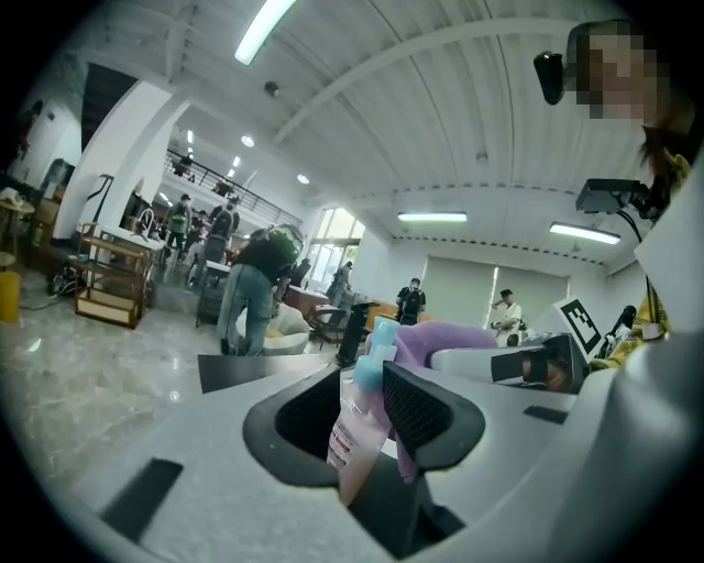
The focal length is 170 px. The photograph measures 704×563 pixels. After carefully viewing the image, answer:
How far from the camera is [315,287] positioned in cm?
526.7

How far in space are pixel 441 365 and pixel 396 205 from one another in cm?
356.1

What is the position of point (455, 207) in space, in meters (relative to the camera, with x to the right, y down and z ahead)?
(1.735, -1.353, 2.588)

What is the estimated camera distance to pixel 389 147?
6.128 ft

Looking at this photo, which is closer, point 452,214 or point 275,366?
point 275,366

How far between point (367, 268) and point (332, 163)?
129.69 inches

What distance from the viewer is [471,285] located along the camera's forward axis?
3.579 meters

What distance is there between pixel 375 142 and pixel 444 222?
2198mm

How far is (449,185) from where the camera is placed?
84.78 inches

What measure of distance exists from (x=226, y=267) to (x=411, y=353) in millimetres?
2414

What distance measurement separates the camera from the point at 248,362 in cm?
30.9

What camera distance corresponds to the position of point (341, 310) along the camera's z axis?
2.582m

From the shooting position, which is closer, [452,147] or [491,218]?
[452,147]

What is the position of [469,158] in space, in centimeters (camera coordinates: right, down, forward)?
(137.0, -154.4, 156.0)

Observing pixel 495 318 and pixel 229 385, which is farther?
pixel 495 318

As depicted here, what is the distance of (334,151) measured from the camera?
2.177 metres

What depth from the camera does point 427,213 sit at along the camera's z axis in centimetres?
252.9

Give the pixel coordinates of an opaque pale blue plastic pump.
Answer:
(371, 368)

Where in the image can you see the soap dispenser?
(350, 439)
